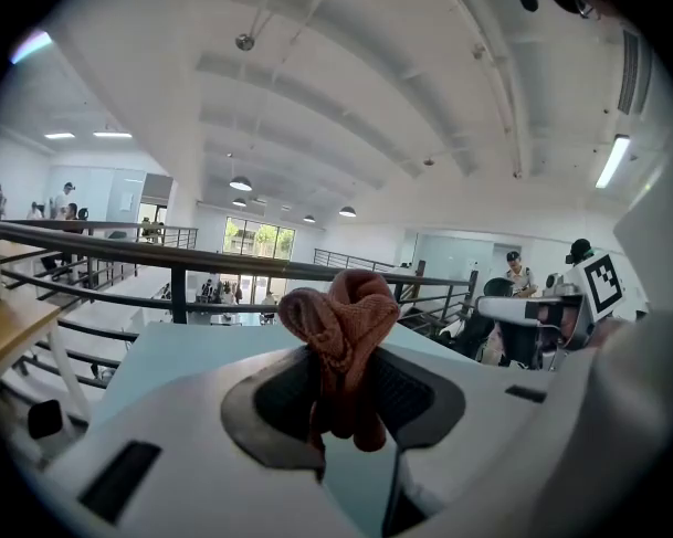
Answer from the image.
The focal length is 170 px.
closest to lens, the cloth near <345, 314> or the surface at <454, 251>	the cloth near <345, 314>
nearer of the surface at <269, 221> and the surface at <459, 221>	the surface at <459, 221>
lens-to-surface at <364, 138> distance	2.98 m
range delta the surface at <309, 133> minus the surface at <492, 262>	-1.04 m
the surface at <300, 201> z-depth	6.63 m
